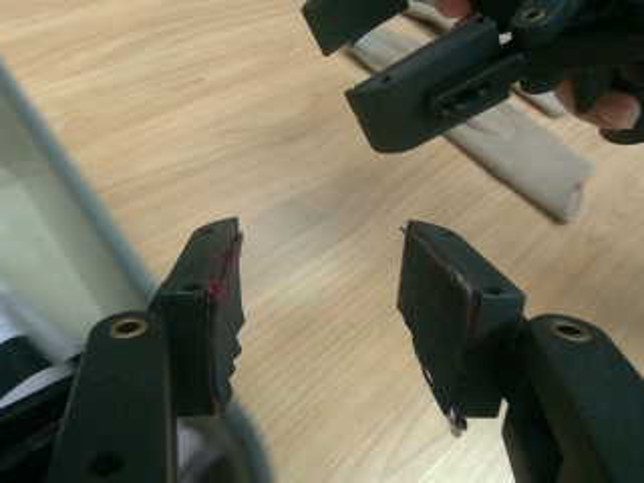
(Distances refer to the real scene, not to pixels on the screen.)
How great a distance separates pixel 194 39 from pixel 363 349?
294 mm

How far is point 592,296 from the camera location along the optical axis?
308mm

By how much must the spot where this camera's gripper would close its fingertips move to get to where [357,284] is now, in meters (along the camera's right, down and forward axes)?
(0.022, 0.018, 0.152)

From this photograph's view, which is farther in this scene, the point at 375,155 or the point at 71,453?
the point at 375,155

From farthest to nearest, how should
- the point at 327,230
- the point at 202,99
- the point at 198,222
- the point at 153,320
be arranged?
1. the point at 202,99
2. the point at 327,230
3. the point at 198,222
4. the point at 153,320

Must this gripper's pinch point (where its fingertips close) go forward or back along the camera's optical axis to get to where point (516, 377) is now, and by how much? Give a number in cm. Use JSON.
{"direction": "back", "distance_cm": 4.4}

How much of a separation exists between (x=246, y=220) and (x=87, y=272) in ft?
0.318

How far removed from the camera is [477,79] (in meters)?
0.120

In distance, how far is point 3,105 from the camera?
19.7 centimetres

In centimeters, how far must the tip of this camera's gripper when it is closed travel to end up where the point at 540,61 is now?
8.0

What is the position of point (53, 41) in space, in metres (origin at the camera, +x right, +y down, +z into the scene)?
(-0.210, -0.157, 0.322)

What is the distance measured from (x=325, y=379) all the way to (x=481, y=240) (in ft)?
0.509

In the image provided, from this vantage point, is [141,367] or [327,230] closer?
[141,367]

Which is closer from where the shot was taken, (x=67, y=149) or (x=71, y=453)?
(x=71, y=453)

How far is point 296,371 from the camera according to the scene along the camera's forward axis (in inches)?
8.91

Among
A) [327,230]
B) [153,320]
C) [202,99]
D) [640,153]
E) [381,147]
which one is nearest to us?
[153,320]

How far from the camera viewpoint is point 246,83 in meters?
0.348

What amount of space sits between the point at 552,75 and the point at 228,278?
11.4 cm

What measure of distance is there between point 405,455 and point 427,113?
0.552 ft

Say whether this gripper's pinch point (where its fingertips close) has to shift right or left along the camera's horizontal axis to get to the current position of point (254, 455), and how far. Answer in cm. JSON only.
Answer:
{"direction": "left", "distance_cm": 1.8}

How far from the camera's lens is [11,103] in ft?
0.592

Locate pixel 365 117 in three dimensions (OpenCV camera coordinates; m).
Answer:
(0.012, -0.035, 0.125)

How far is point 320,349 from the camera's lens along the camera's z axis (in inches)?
9.33

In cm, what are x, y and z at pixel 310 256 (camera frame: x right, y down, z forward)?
(-0.7, 0.9, 26.9)

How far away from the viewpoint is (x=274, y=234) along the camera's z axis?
0.890ft

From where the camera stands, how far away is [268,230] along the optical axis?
0.272 metres

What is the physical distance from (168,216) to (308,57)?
213mm
